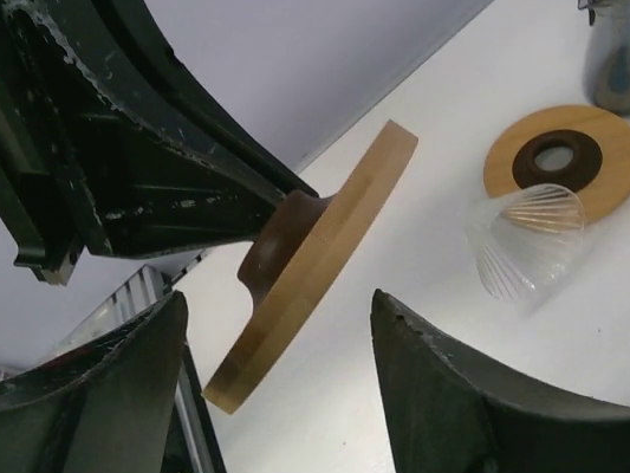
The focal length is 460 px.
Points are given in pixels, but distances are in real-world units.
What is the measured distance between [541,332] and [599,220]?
0.337ft

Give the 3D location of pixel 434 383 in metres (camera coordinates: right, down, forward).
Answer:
(0.023, 0.028, 0.090)

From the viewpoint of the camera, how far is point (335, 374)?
445 millimetres

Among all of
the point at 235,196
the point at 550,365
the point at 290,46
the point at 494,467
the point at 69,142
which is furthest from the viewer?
the point at 290,46

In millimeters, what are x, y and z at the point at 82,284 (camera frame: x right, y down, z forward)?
(-341, 70, 658)

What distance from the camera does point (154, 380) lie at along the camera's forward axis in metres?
0.108

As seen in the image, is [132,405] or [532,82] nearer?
[132,405]

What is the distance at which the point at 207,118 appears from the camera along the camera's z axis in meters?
0.156

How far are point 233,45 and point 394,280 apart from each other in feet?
1.027

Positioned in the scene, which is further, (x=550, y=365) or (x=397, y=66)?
(x=397, y=66)

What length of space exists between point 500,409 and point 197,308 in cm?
54.9

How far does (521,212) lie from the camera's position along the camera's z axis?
1.343 ft

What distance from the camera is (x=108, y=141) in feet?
0.478

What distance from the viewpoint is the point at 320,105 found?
61.8cm

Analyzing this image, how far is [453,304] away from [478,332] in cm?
3.3

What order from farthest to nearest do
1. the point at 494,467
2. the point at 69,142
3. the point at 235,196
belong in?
the point at 235,196 > the point at 69,142 > the point at 494,467

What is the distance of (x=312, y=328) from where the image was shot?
1.574ft

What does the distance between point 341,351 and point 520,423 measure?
1.323 feet

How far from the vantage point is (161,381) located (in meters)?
0.114

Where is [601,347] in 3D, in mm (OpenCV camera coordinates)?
(208, 81, 345)

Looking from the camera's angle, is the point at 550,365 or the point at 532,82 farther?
the point at 532,82

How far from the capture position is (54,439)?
0.061 m

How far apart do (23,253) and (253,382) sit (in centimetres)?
9.4
